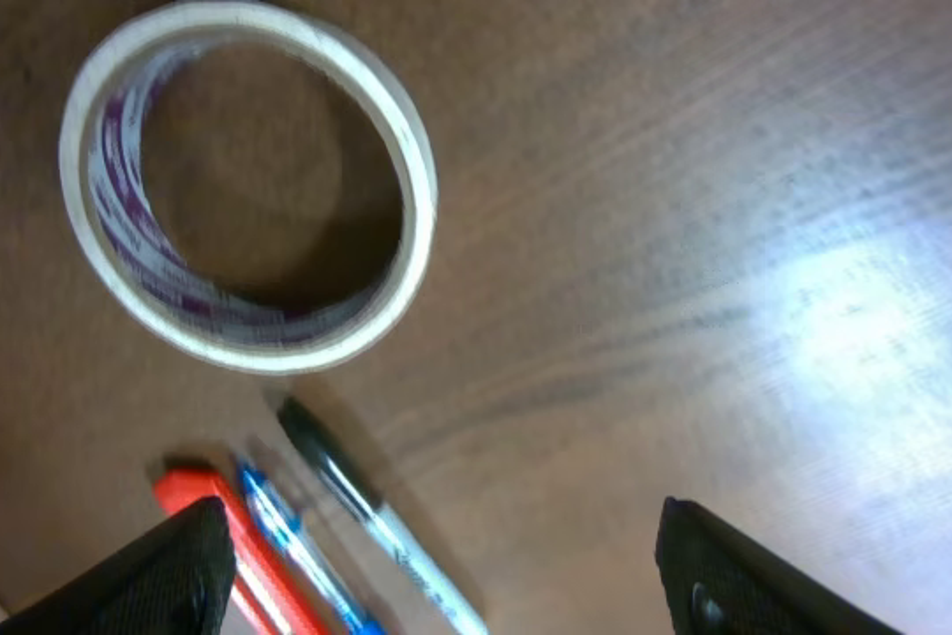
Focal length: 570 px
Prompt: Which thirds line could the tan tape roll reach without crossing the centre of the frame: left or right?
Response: left

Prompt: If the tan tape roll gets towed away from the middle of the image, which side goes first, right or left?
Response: left

